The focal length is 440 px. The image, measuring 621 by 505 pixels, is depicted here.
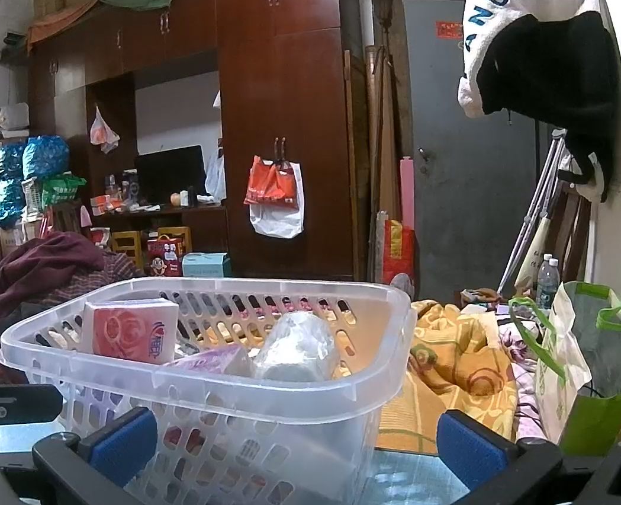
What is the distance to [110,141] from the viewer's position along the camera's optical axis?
3065mm

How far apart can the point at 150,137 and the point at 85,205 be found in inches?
30.44

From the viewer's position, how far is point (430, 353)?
98.4cm

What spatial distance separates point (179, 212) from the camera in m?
2.839

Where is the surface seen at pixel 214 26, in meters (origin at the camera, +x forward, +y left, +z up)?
(2.485, 0.587, 1.435)

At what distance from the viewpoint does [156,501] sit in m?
0.258

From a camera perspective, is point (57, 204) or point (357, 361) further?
point (57, 204)

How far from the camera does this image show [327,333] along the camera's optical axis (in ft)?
0.874

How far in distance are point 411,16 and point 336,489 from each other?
278.4 centimetres

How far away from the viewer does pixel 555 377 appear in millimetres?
685

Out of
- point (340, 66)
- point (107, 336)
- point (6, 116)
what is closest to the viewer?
point (107, 336)

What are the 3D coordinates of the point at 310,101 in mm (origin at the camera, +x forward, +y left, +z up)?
(2411, -3, 861)

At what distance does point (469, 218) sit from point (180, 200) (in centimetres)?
188.2

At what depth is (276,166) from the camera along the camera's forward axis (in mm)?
2500

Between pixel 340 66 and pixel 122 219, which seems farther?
pixel 122 219

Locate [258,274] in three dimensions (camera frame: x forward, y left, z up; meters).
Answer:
(2.689, 0.314, -0.133)

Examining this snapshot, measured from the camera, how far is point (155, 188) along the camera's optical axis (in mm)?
3144

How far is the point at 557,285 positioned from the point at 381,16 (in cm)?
216.6

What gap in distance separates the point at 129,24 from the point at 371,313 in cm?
315.1

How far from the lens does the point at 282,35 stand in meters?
2.378

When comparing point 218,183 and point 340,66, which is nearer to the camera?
point 340,66

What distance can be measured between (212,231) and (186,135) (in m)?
0.946

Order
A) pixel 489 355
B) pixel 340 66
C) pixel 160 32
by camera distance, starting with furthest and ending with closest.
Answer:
1. pixel 160 32
2. pixel 340 66
3. pixel 489 355
